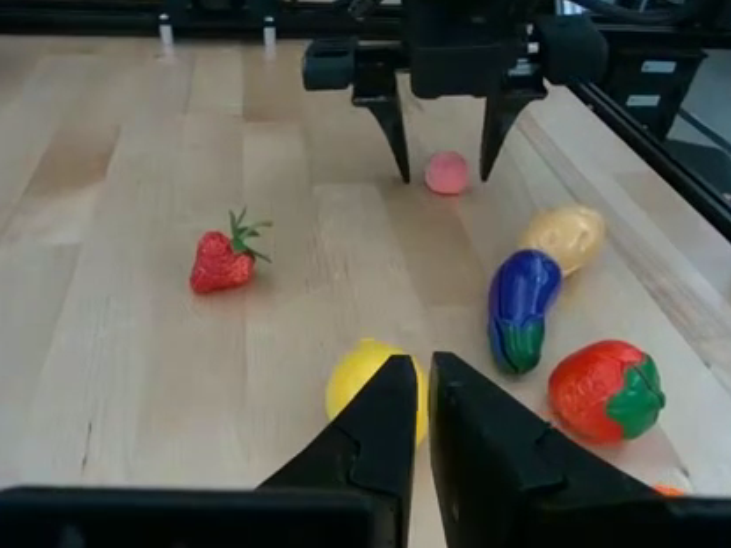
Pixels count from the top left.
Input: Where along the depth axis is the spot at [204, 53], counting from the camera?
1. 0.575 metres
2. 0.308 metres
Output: 1. 0.575 metres
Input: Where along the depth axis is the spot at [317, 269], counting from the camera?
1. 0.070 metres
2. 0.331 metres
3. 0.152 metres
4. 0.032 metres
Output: 2. 0.331 metres
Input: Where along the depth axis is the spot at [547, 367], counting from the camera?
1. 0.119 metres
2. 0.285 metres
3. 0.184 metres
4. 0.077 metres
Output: 2. 0.285 metres
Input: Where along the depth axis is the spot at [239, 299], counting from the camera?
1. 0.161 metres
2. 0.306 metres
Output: 2. 0.306 metres
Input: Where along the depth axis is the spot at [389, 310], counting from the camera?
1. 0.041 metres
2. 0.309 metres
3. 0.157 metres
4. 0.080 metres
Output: 2. 0.309 metres
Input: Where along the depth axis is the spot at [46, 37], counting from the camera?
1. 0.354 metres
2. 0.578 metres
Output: 2. 0.578 metres
